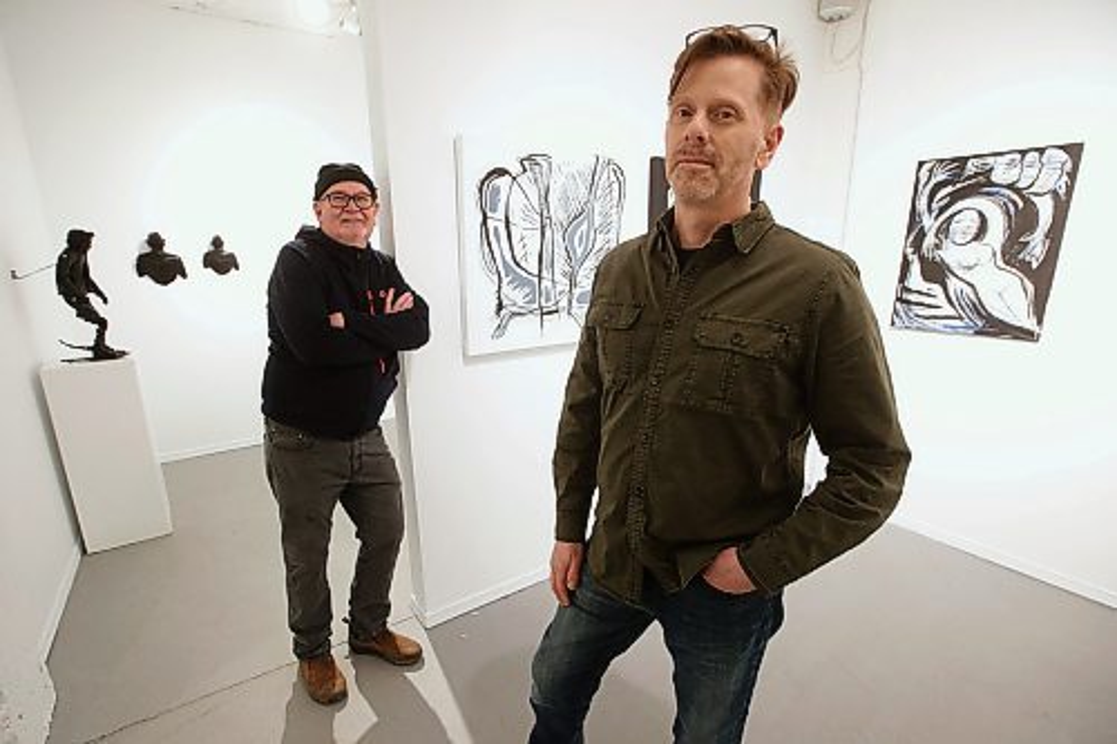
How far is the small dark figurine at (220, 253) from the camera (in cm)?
346.5
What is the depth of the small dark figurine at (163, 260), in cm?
314.1
